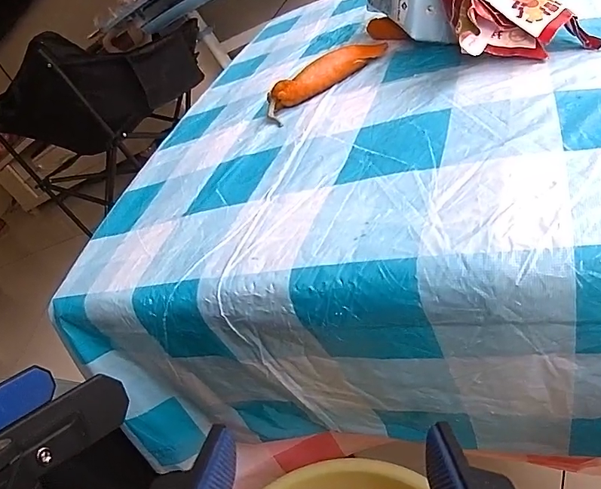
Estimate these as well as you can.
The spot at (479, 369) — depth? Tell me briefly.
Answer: The depth of the spot at (479, 369) is 18.0 centimetres.
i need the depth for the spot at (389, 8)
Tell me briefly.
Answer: The depth at the spot at (389, 8) is 30.0 centimetres.
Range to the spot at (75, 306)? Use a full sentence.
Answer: The image puts the spot at (75, 306) at a depth of 28.7 centimetres.
